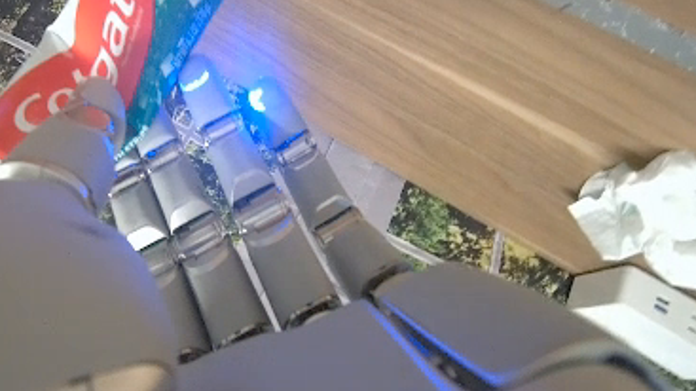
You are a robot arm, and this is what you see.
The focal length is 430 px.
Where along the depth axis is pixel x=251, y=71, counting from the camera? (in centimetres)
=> approximately 51.5 centimetres
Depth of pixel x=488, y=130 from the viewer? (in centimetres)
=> approximately 44.7 centimetres
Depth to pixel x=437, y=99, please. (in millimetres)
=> approximately 440 millimetres
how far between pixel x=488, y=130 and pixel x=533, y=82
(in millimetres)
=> approximately 65 millimetres
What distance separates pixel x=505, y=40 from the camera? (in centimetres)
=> approximately 36.8 centimetres
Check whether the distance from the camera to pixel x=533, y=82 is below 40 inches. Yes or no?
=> yes
